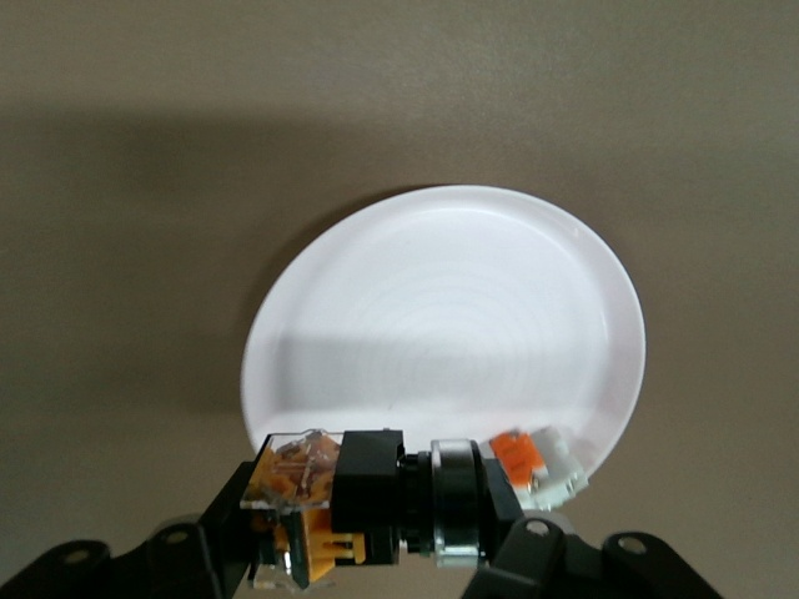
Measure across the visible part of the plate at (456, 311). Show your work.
Physical size ≈ 17.3 cm
Edge pixels: (260, 310), (645, 338)
Size in the image = √((645 - 260)² + (338 - 310)²) = 386 px
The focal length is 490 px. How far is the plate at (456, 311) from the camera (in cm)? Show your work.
Distance from the camera = focal length · physical size / size in the image = 490 · 17.3 / 386 = 22.0 cm
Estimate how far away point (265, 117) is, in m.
0.19
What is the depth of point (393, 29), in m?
0.18
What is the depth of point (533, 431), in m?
0.25
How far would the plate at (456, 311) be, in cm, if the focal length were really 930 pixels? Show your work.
Distance from the camera = focal length · physical size / size in the image = 930 · 17.3 / 386 = 41.7 cm
